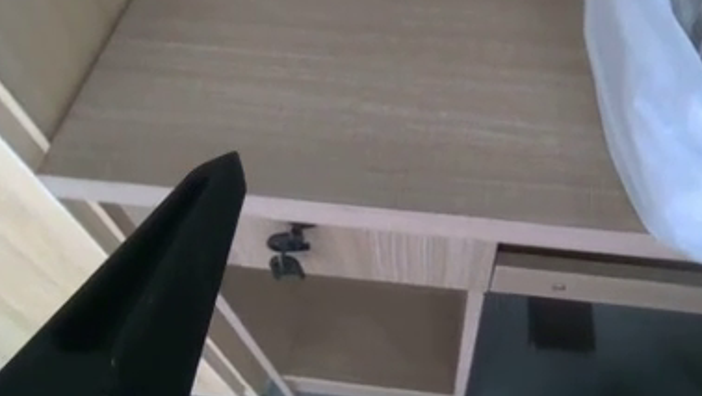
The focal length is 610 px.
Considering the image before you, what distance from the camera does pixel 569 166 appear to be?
1.287 feet

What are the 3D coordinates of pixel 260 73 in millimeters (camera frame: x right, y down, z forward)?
(-66, -90, 458)

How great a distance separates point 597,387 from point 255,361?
538 millimetres

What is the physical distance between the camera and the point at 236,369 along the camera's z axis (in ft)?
2.84

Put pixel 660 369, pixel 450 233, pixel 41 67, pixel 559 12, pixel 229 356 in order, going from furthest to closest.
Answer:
pixel 660 369, pixel 229 356, pixel 559 12, pixel 41 67, pixel 450 233

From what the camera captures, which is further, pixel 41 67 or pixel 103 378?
pixel 41 67

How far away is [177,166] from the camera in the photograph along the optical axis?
41.6 centimetres

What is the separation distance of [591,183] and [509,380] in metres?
0.68

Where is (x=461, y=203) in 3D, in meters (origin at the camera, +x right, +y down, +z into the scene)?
(0.068, 0.004, 0.382)

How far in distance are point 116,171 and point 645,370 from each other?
2.910 feet

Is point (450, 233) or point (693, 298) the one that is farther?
point (693, 298)

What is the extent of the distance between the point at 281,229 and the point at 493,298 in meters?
0.71

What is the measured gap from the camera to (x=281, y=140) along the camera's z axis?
1.385ft

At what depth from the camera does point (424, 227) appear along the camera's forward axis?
1.283 feet

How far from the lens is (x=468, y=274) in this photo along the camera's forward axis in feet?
1.57

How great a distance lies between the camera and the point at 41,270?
60.1 centimetres

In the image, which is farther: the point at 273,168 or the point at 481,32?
the point at 481,32

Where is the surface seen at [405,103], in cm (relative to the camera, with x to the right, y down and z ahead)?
(3.7, -6.5, 43.2)

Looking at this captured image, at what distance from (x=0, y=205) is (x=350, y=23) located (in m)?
0.30

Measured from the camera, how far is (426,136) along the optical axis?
0.41 meters

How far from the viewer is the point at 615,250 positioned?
0.37 m

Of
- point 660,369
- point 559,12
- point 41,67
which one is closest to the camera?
point 41,67

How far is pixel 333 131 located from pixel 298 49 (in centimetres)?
8.5
